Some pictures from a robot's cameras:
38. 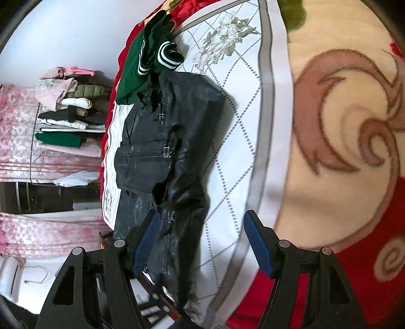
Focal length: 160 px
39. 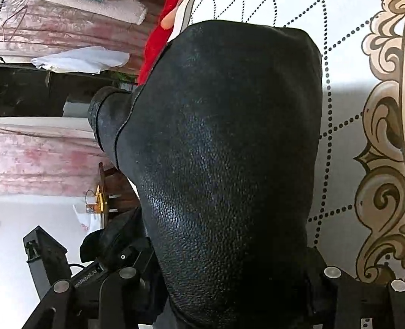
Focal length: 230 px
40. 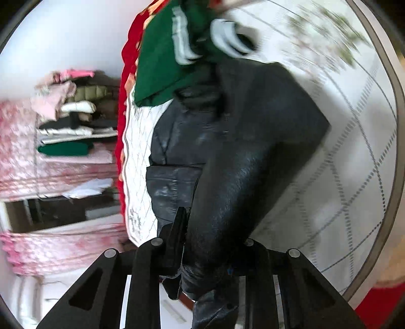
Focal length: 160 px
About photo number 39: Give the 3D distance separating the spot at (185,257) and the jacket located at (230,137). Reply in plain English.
Looks like 4cm.

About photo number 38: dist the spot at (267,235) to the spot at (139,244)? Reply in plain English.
It comes to 7cm.

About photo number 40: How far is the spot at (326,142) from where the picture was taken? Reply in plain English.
It's roughly 15cm from the lens.

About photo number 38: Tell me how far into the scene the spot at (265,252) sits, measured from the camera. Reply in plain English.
That's 7cm.

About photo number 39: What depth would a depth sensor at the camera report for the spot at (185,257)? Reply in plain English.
Estimated at 7cm.

